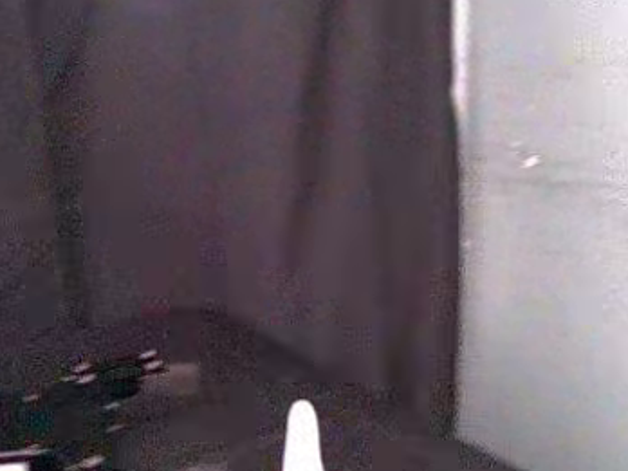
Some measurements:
pixel (x=434, y=406) range from camera (centimetres) ... 94.0
camera range to pixel (x=360, y=277) (centimetres) ... 91.8
viewer distance to pixel (x=190, y=197) (centimetres) ... 84.2
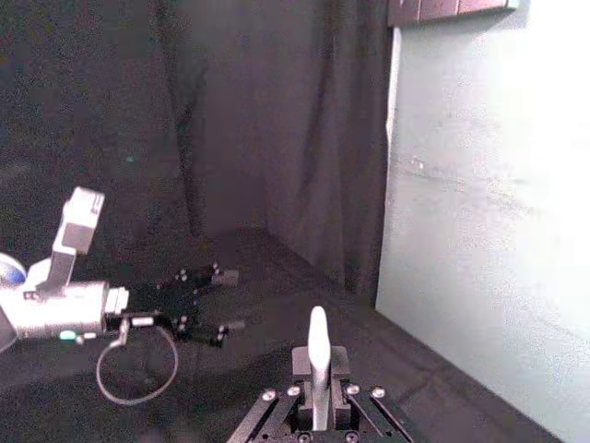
the handle at (x=317, y=351) range from camera (centimetres) ... 14.3
camera range to pixel (x=445, y=53) (centimetres) ... 71.9
viewer distance to pixel (x=230, y=425) (centimetres) ... 40.2
